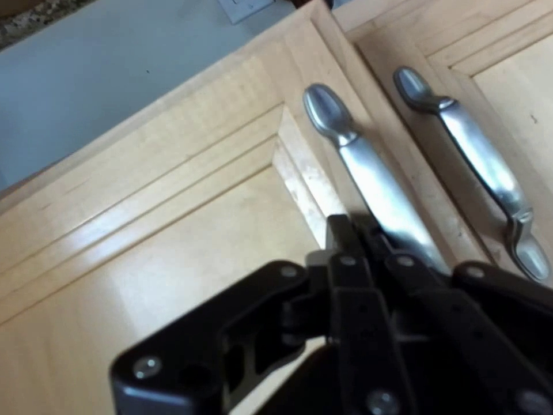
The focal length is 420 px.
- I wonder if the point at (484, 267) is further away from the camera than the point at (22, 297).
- No
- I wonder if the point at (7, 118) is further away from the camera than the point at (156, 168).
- Yes
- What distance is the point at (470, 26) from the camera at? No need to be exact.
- 223 mm
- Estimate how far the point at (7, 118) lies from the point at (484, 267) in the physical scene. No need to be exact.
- 687 mm
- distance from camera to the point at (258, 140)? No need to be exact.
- 202 mm
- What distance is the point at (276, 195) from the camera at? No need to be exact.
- 214 mm
